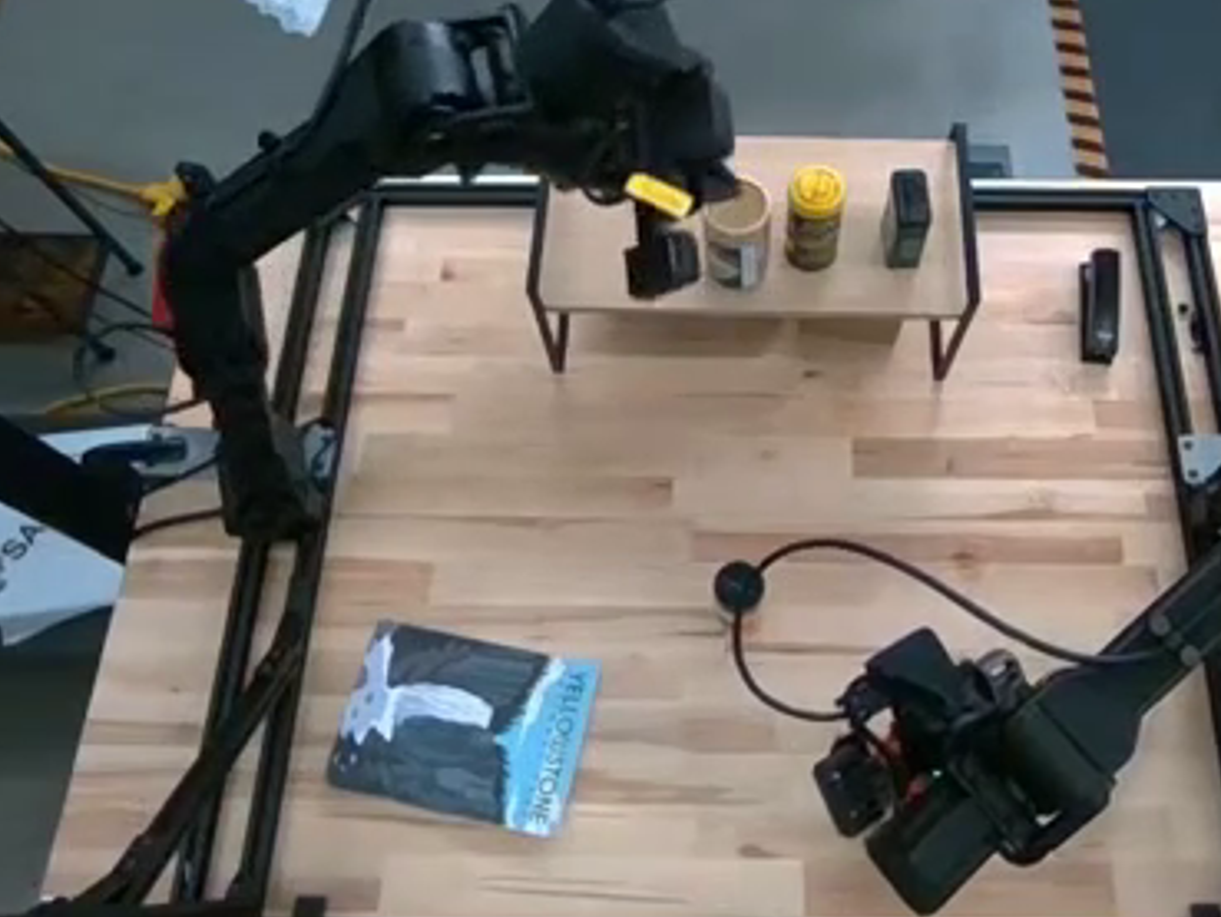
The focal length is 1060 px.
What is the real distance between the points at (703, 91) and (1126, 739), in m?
0.450
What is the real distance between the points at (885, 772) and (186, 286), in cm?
56.3
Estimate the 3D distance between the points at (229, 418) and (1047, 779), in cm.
63.3
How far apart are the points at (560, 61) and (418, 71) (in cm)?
7.6
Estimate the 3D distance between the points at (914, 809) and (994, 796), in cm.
5.1
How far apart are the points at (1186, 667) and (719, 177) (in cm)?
43.9
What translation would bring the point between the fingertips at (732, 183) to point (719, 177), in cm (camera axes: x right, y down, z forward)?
-1.0, -0.3, -1.1
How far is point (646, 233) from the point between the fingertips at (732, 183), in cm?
11.5
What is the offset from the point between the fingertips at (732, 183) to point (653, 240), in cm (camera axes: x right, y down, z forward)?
-5.1, 5.2, -9.4
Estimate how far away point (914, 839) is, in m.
0.629
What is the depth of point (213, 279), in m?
0.643
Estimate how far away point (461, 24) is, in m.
0.597
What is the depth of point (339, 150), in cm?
58.3
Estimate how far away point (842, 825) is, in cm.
72.6
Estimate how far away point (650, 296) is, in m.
0.698
